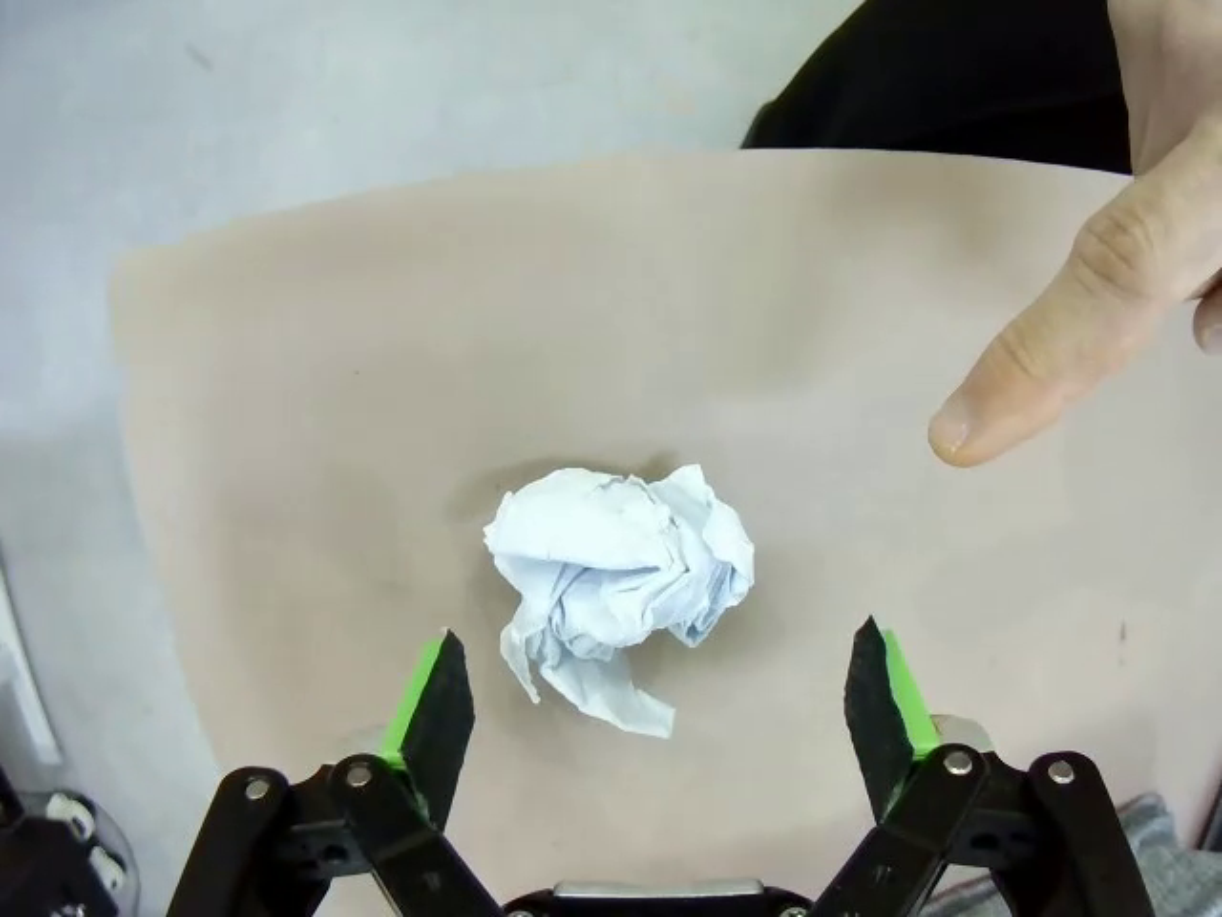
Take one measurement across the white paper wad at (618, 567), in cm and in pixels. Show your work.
Real span ~ 5.9 cm
Endpoints: (616, 475), (624, 730)
Apparent span = sqrt((624 - 616)**2 + (730 - 475)**2) = 255 px
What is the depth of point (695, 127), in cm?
100.3
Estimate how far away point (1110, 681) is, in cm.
21.6
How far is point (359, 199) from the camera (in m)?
0.155
